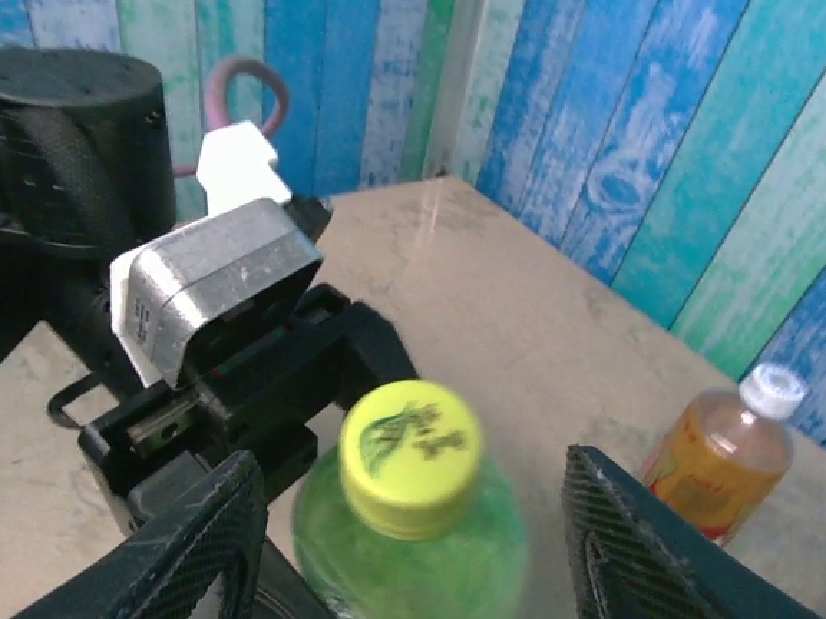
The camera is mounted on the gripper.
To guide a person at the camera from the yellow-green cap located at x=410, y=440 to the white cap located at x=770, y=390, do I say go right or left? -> Right
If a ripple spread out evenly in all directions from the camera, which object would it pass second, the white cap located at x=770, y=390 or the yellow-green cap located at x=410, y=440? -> The white cap
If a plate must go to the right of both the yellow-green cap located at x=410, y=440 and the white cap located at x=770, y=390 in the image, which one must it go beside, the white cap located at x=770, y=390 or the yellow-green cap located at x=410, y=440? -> The white cap
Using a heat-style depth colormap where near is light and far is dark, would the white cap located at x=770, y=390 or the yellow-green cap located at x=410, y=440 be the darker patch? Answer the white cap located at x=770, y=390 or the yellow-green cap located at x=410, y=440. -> The white cap
